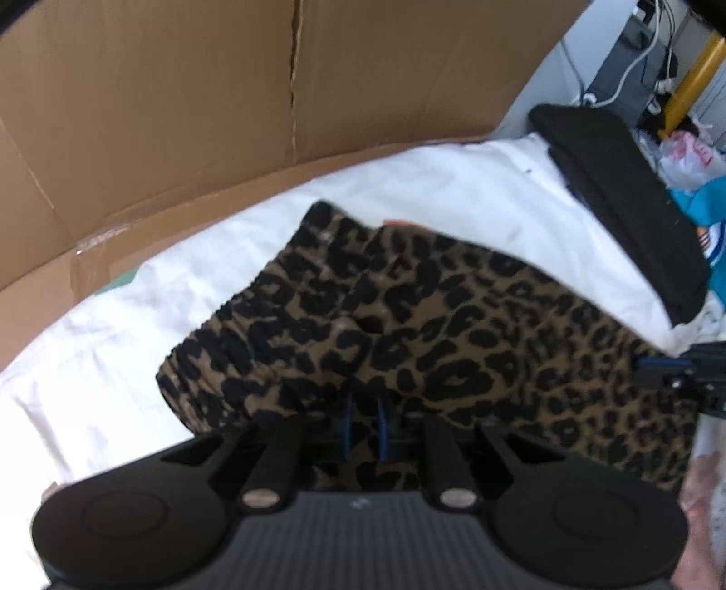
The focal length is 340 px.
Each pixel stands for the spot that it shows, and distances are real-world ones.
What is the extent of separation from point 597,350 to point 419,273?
0.144 m

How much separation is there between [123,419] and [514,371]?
223mm

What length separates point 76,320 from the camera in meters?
0.168

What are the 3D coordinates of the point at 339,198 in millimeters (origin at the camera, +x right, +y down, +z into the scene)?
(-15, -87, 235)

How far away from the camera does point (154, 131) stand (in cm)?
17.0

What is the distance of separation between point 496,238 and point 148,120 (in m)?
0.263

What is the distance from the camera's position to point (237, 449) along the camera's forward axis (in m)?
0.077

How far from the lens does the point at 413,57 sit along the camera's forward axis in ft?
0.635

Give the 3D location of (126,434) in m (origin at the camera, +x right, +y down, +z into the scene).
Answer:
(-0.132, 0.067, 0.148)

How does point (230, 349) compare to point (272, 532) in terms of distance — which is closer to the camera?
point (272, 532)

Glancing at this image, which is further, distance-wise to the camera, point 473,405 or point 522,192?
point 522,192

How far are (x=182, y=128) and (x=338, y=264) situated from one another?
0.153 meters

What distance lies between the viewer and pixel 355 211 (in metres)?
0.233

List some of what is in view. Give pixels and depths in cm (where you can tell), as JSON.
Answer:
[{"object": "leopard-print garment", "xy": [431, 318]}, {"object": "yellow post", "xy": [699, 77]}, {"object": "brown cardboard wall", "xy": [182, 91], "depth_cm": 15.4}]

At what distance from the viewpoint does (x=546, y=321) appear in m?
0.199

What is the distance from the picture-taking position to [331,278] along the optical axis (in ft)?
0.536

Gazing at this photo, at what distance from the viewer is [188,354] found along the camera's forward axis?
0.139m

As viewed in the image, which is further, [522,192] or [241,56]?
[522,192]
